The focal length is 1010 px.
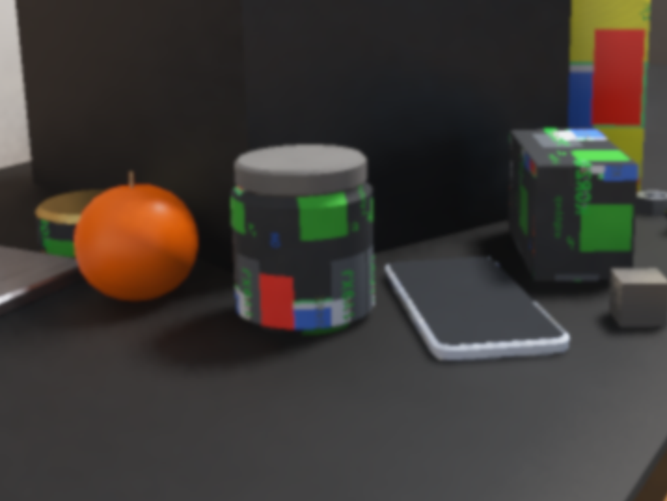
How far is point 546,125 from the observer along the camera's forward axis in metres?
0.798

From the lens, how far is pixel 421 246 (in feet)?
2.403

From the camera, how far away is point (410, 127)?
71.3cm

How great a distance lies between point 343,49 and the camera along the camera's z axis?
2.174 ft

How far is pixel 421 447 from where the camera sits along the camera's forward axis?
1.461 ft

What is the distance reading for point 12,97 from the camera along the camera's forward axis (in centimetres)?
107.3
